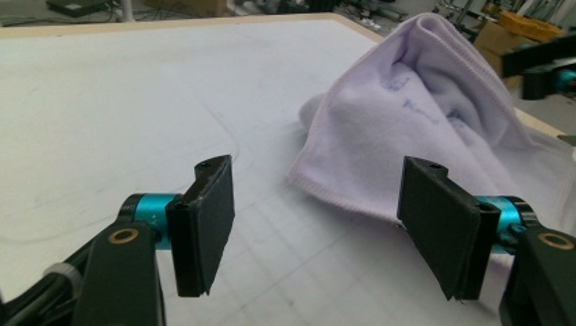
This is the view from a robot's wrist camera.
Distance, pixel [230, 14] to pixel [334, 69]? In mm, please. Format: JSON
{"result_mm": 2099}

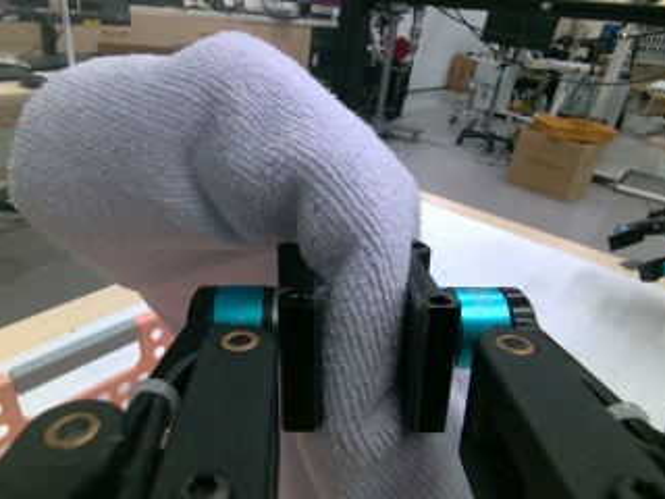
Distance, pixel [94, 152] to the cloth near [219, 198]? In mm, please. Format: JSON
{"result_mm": 28}

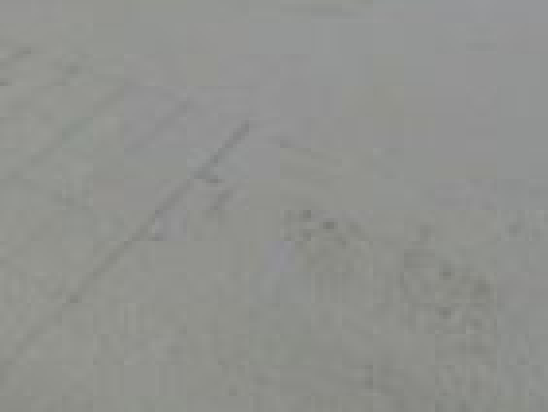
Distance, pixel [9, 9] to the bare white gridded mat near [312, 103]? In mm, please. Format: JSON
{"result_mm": 111}

